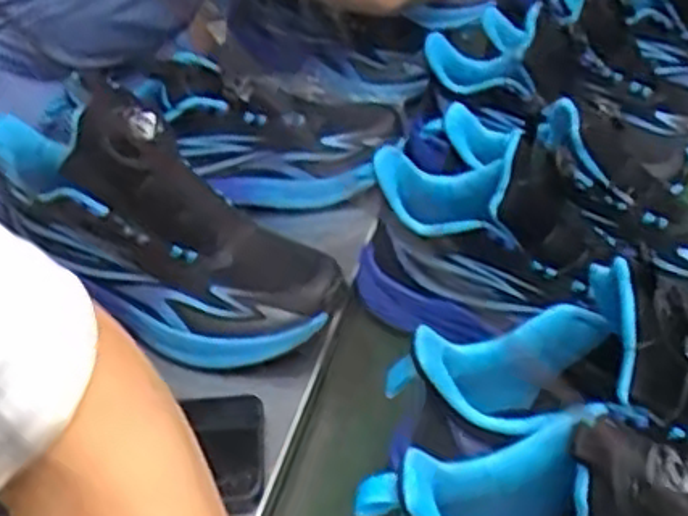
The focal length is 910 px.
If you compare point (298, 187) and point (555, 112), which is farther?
point (298, 187)

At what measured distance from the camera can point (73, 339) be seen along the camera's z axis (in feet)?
0.943

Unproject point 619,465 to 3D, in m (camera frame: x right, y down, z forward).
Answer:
(0.111, 0.084, 0.370)

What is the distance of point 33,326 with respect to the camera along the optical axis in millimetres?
281

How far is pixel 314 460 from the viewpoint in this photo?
1.807ft

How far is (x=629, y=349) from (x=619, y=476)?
0.255 ft

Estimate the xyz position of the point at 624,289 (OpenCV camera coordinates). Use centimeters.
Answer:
(13.3, 1.5, 43.3)

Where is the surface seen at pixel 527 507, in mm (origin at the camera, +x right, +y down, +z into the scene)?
(91, 123, 453)

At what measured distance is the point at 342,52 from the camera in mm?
835

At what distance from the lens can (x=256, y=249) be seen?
588 mm

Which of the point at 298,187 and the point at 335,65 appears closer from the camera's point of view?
the point at 298,187

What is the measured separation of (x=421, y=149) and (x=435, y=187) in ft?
0.377

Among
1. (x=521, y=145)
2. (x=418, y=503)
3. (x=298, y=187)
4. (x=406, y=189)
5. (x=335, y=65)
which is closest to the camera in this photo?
(x=418, y=503)

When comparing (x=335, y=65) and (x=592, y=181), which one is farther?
(x=335, y=65)

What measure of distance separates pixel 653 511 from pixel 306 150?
0.399m

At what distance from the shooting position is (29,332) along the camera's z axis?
0.280 meters

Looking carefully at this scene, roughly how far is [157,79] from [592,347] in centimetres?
35.4

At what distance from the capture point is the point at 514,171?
1.781 feet

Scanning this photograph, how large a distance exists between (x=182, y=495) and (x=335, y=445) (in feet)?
0.926

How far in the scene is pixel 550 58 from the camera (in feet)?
2.429

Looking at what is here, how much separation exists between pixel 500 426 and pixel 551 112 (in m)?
0.280

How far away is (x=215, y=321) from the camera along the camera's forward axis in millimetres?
578

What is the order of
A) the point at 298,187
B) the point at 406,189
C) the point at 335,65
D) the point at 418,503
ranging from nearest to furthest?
1. the point at 418,503
2. the point at 406,189
3. the point at 298,187
4. the point at 335,65
